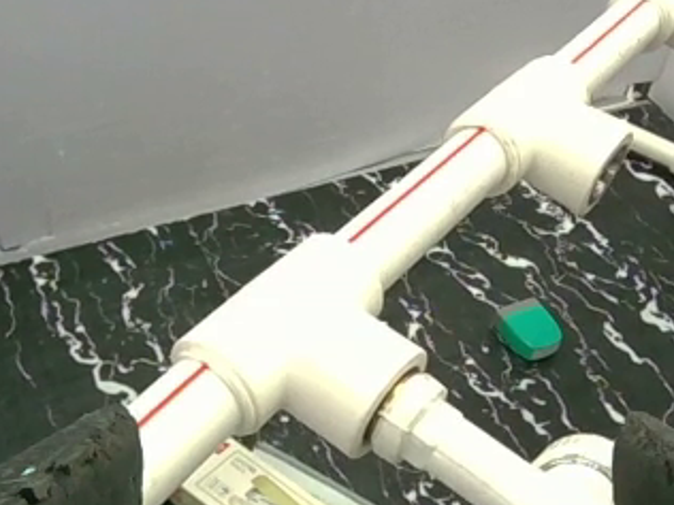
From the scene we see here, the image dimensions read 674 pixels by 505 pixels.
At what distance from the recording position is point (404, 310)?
81.7 cm

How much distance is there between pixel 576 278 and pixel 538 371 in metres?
0.132

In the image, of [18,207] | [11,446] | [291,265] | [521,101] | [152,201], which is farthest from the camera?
[152,201]

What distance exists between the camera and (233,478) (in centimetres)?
62.9

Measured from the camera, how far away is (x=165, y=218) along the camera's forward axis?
89.1 cm

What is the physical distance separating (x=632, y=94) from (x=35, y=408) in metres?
0.801

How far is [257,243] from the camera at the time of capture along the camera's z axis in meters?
0.868

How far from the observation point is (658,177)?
39.14 inches

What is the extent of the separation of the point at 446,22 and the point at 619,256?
0.286 m

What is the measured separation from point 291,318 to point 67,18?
544 millimetres

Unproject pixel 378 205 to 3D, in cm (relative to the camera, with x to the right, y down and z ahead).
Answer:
(1.5, -1.5, 31.1)

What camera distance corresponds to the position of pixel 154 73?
79.8 cm

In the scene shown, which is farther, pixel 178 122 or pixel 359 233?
pixel 178 122

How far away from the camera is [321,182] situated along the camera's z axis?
3.127ft

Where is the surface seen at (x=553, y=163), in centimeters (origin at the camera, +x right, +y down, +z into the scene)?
(8.2, -3.3, 34.4)

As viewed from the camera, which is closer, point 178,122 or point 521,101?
point 521,101

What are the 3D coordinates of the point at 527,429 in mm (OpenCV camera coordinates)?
(155, 143, 729)

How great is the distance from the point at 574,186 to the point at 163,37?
519 mm

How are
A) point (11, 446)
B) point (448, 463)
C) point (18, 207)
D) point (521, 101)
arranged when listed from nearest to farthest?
1. point (448, 463)
2. point (521, 101)
3. point (11, 446)
4. point (18, 207)

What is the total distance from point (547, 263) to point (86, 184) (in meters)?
0.432

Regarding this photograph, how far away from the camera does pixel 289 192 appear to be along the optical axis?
931mm

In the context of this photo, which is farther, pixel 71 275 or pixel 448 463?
pixel 71 275

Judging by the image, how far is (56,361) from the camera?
74.8 centimetres
